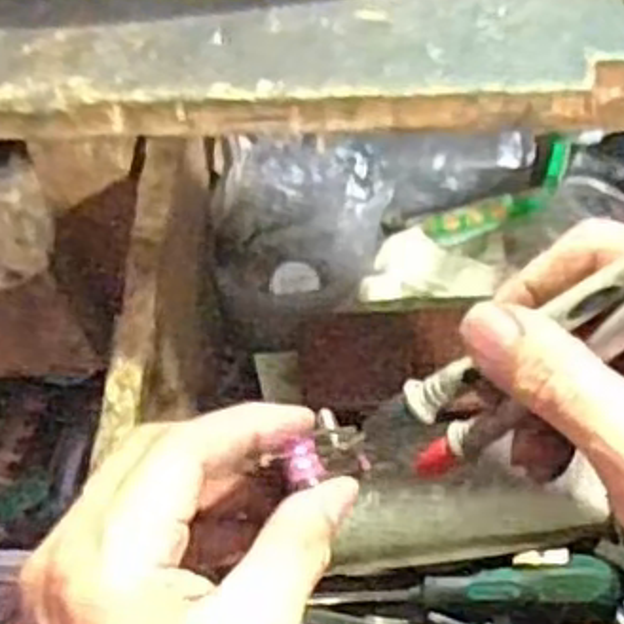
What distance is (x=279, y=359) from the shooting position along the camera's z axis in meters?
0.51

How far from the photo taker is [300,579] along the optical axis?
33.3 centimetres

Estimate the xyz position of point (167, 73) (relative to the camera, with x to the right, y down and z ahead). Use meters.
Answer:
(-0.048, -0.081, 0.399)

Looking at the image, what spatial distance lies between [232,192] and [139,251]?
0.308ft

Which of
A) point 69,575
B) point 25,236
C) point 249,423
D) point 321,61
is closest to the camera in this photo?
point 69,575

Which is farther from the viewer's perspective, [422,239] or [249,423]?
[422,239]

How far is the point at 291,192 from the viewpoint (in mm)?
520

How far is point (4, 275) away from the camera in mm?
522

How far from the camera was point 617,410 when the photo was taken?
0.971 feet

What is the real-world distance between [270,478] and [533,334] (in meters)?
0.10

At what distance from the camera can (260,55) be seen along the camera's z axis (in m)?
0.40

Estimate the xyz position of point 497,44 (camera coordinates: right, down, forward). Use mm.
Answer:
(64, -91, 390)

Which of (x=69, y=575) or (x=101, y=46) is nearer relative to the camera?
(x=69, y=575)

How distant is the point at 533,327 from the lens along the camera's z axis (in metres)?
0.32

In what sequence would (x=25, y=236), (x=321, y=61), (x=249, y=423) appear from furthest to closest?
(x=25, y=236) → (x=321, y=61) → (x=249, y=423)

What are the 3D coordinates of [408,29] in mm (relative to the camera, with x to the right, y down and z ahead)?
(34, -98, 397)

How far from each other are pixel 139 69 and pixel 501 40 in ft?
0.41

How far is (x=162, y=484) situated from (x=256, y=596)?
4.1 centimetres

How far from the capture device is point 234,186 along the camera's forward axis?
54.6 cm

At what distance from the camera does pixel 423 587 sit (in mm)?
454

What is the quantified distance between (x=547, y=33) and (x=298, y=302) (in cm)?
17.4

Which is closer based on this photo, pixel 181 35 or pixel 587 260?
pixel 587 260
